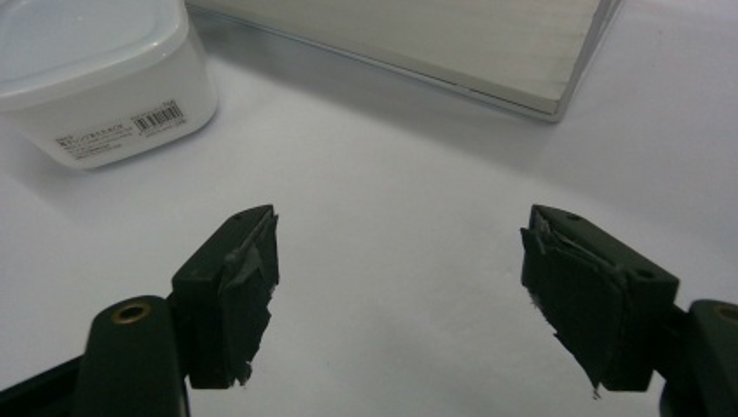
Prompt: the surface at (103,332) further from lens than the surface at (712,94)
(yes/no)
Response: No.

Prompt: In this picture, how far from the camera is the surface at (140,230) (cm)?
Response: 20.9 cm.

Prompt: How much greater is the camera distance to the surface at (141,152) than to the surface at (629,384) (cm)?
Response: 17.3 cm.

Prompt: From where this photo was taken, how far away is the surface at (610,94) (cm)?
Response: 22.7 cm.

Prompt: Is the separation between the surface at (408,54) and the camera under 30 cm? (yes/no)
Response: Yes.

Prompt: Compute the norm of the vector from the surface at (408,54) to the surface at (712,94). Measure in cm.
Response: 17.9 cm.

